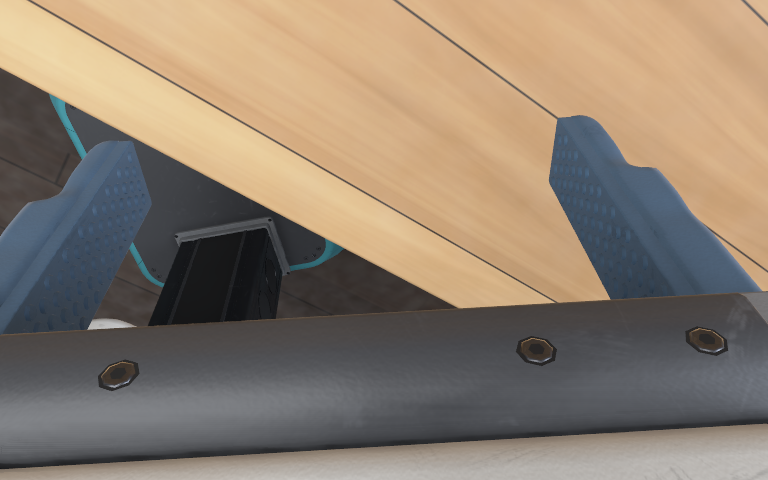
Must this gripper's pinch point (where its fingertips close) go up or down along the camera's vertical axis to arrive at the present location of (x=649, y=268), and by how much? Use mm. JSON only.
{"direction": "down", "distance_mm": 27}

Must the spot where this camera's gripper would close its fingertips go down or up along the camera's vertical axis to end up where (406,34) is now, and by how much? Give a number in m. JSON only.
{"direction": "up", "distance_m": 0.126}

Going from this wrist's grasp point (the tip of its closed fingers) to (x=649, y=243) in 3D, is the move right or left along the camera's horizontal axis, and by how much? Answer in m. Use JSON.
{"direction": "right", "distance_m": 0.059}

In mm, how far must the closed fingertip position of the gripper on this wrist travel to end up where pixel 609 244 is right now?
72

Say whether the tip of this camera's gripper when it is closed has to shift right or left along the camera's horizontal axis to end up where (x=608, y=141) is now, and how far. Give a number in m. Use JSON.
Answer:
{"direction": "right", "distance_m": 0.064}

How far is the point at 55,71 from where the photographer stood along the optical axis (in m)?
0.43

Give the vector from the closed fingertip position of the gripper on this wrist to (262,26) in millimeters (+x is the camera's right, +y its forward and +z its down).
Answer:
(-76, 258, -129)

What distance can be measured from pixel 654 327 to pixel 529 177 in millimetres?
439

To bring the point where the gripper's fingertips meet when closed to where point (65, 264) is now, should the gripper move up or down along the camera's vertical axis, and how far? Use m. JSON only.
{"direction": "down", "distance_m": 0.026}

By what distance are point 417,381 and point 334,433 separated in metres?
0.01

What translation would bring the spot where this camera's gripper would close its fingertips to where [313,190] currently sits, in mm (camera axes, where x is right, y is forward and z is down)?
(-49, 336, -20)

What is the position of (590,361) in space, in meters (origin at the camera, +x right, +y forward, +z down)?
(0.024, 0.070, 0.014)

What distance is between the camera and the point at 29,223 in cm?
12.3

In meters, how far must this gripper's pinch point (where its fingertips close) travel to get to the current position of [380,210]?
0.35

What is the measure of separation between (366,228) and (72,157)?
3.312 feet

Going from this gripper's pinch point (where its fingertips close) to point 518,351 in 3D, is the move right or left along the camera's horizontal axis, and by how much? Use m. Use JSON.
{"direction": "right", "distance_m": 0.026}

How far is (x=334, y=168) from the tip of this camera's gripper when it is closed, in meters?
0.33

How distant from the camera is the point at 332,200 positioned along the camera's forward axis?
50.4 centimetres

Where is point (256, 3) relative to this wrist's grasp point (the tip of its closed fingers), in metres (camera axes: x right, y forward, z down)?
(-0.078, 0.249, -0.142)

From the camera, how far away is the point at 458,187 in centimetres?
50.3
